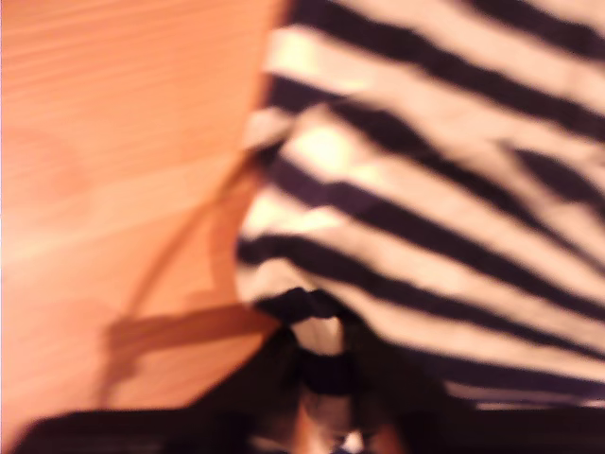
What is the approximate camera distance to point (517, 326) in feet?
0.46

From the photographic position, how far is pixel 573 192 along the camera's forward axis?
0.13 meters

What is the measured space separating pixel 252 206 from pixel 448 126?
6.0cm

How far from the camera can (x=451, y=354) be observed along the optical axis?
0.445 ft

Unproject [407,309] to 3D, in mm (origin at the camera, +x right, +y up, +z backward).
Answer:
(29, -22, -129)

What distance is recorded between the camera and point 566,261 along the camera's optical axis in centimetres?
13.9

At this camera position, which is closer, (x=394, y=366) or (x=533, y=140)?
(x=394, y=366)

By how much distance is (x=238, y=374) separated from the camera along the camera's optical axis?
0.305ft

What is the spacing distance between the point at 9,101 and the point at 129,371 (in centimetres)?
8.0

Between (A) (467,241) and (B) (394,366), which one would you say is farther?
(A) (467,241)

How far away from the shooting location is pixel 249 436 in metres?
0.07

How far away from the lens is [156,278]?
0.403 ft

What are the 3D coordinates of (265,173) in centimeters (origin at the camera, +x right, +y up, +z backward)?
(-1.3, 1.7, -11.6)

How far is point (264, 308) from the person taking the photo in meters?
0.12

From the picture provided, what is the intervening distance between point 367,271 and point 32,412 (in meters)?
0.10

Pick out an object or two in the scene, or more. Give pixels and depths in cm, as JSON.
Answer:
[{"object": "t-shirt", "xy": [424, 189], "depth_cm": 12.4}]
